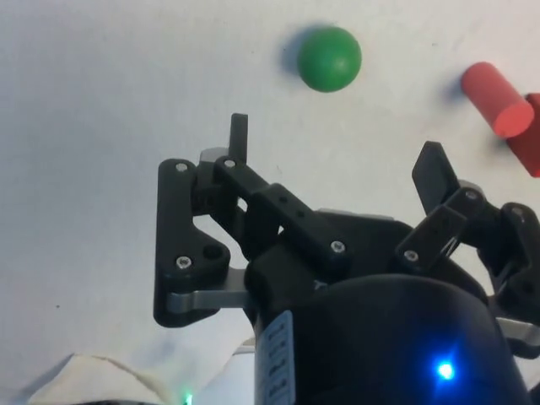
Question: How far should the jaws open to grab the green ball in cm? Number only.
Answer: 4.3

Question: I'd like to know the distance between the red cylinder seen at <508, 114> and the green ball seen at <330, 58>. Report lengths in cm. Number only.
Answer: 13.0

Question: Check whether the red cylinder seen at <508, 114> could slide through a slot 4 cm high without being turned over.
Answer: no

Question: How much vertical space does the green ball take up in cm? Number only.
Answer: 4.0

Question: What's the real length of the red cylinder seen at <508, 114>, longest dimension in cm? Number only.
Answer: 6.4

